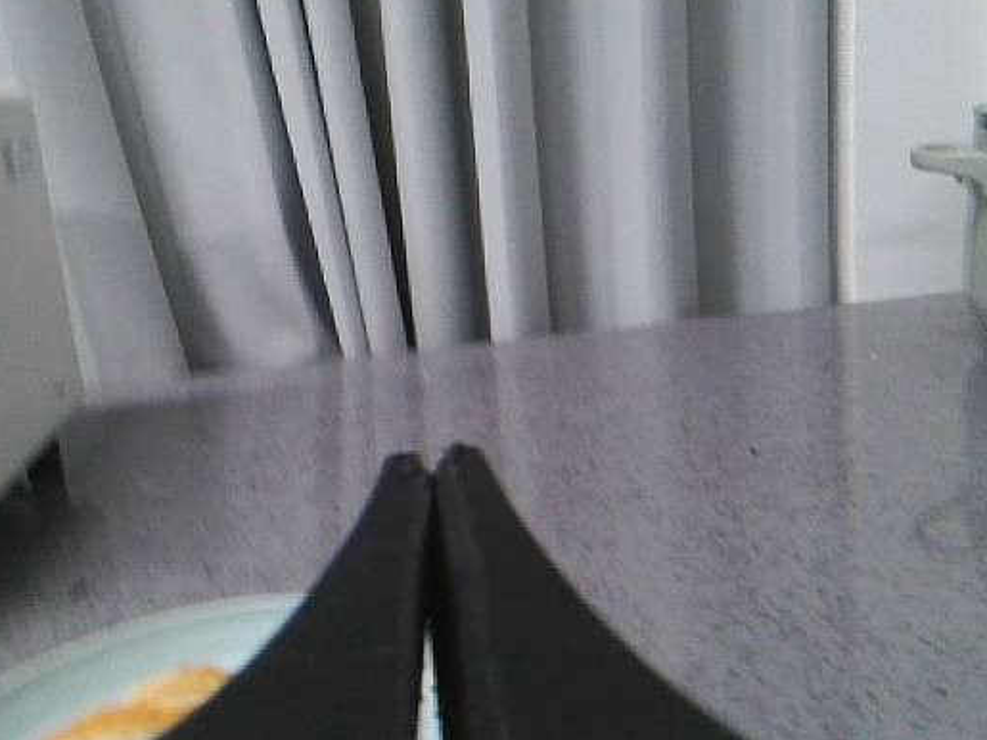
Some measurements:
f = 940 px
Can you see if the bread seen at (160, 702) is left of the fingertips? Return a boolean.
true
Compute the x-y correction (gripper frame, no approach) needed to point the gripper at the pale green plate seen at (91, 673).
110 millimeters left and 153 millimeters down
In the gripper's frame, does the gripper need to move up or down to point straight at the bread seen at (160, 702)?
down
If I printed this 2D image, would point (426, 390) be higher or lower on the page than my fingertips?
higher
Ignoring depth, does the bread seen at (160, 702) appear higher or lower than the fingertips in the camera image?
lower
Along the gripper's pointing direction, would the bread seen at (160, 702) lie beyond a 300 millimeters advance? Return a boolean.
false
